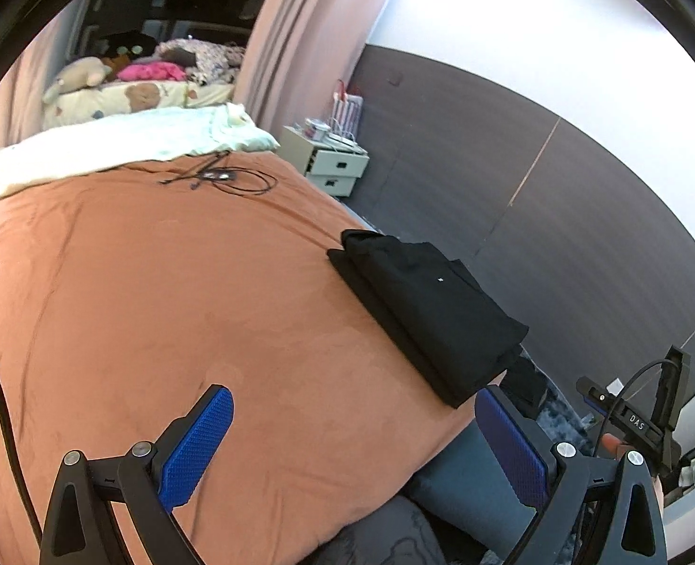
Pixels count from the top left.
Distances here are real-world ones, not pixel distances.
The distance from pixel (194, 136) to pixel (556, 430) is 82.6 inches.
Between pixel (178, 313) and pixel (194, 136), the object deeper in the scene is pixel (194, 136).
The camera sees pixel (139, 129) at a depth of 30.5 inches.
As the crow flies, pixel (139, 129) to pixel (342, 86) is 45.5 inches.
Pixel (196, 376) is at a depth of 13.3 inches.
